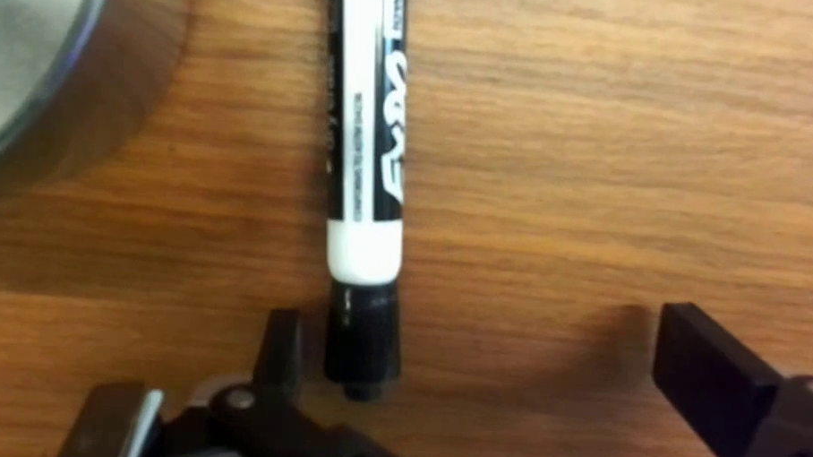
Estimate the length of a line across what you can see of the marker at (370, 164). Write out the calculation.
Actual span ≈ 1.7 cm
Endpoints: (329, 164), (402, 165)
Span in the image = √((402 − 329)² + (165 − 164)²) = 73 px
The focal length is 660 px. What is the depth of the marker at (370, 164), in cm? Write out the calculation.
Distance from the camera = focal length × actual span / span in the image = 660 × 1.7 / 73 = 15.4 cm
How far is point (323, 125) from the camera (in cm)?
16.6
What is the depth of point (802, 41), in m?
0.17
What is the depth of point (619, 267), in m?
0.18
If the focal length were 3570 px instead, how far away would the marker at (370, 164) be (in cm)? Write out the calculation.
Distance from the camera = focal length × actual span / span in the image = 3570 × 1.7 / 73 = 83.1 cm
